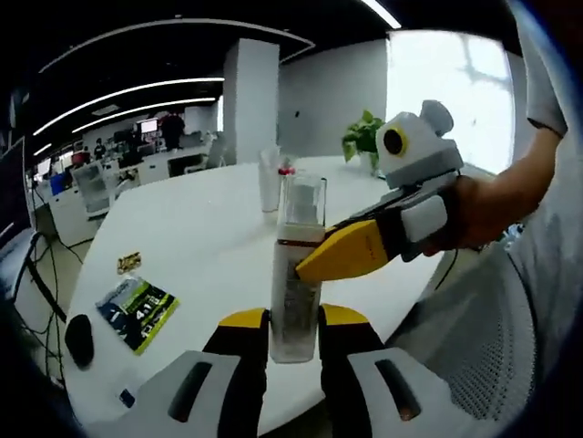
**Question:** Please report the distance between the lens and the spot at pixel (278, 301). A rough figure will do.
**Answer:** Around 10 cm

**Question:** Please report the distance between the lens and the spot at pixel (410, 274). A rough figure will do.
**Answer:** Around 30 cm

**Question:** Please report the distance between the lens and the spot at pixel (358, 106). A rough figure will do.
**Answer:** Around 231 cm

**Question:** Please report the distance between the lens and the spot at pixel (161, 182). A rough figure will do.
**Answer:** Around 85 cm

